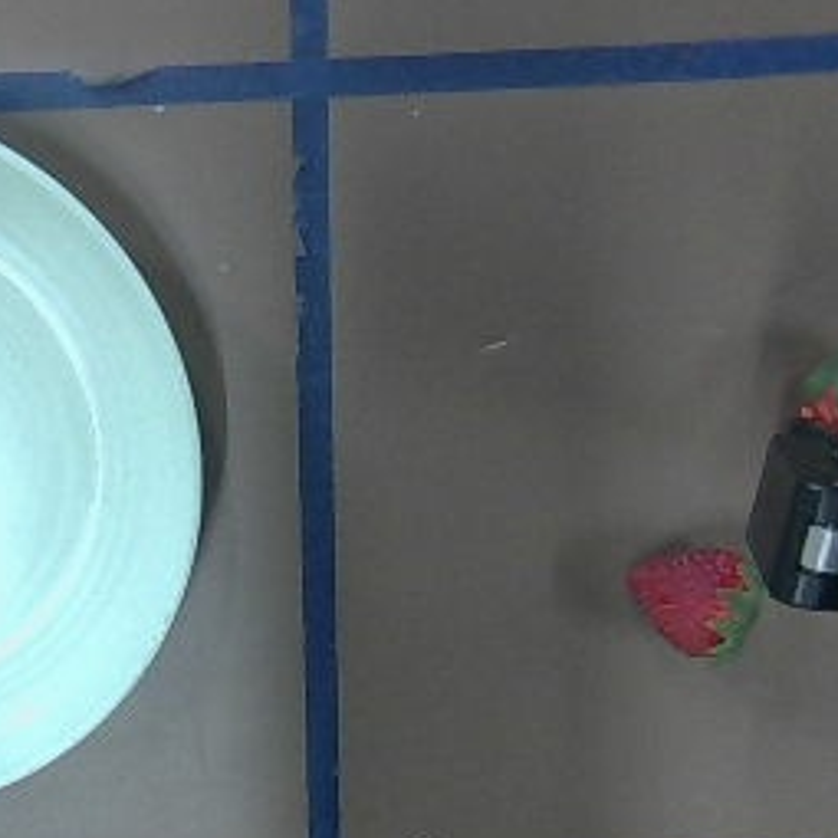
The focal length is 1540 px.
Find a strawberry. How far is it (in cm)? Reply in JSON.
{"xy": [698, 593], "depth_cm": 42.6}
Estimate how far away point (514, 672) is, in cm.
45.8
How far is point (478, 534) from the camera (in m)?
0.446
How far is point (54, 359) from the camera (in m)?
0.425
